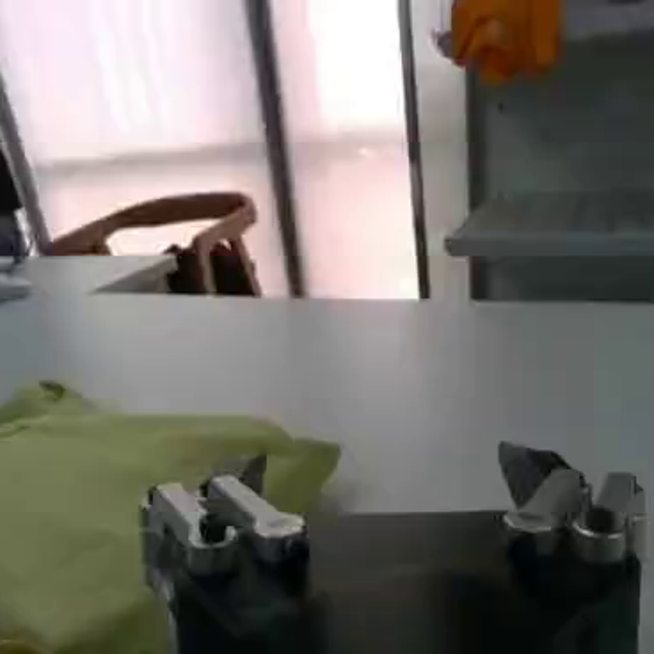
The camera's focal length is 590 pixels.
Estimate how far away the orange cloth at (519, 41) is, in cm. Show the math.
Real size ≈ 17.7 cm
Endpoints: (452, 41), (558, 41)
Apparent size = 558 - 452 = 106 px
Depth = focal length * real size / apparent size = 590 * 17.7 / 106 = 98.5 cm
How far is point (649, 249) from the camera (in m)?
0.999
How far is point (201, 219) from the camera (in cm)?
198.3
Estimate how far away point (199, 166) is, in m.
2.031
